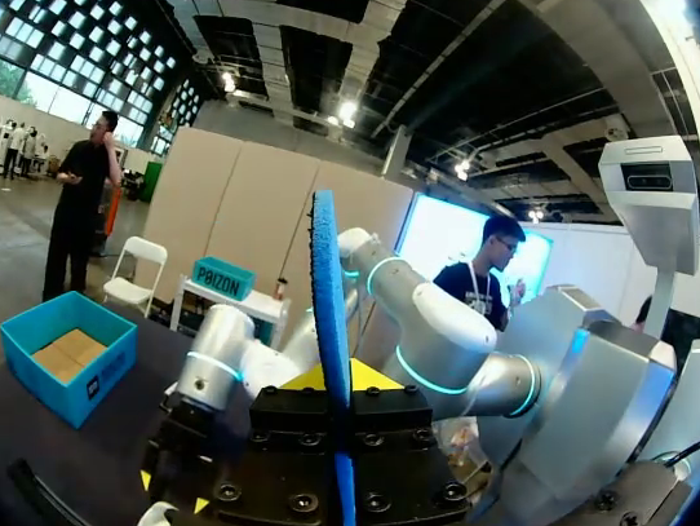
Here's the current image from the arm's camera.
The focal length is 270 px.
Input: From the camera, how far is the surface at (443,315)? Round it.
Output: About 0.3 m
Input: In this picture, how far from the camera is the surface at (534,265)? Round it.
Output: About 1.6 m
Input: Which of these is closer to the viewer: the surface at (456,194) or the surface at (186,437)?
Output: The surface at (186,437)
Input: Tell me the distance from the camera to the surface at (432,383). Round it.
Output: About 0.3 m
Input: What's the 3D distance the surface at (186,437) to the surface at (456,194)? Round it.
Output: About 7.5 m
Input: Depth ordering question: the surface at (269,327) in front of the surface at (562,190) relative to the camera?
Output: Yes
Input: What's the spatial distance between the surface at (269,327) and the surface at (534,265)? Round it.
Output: About 1.9 m
